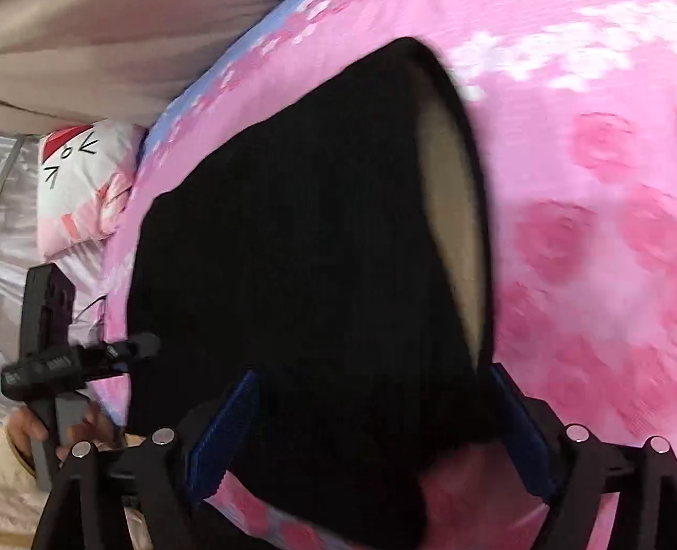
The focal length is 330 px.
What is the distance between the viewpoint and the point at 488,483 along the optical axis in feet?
0.34

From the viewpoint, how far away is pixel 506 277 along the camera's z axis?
4.91 inches

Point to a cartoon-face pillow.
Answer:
(85, 172)

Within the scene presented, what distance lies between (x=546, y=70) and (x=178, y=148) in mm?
564

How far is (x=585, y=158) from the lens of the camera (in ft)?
0.36

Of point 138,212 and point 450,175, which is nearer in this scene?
point 450,175

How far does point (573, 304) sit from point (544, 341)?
0.75 inches

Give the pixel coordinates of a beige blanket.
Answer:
[105,15]

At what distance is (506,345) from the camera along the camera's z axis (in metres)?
0.12

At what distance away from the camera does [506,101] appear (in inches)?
5.58

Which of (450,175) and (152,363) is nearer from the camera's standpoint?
(450,175)

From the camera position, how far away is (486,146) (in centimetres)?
14.4

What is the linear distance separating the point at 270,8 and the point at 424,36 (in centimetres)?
40.4

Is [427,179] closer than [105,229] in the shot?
Yes

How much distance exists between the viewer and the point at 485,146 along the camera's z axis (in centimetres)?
14.5

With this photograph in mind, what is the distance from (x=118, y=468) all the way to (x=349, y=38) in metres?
0.35

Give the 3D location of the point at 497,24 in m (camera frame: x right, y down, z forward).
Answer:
(0.105, -0.176, 0.156)

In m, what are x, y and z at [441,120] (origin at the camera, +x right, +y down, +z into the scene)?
(0.055, -0.086, 0.159)

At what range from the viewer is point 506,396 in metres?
0.09

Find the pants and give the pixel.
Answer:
[295, 251]
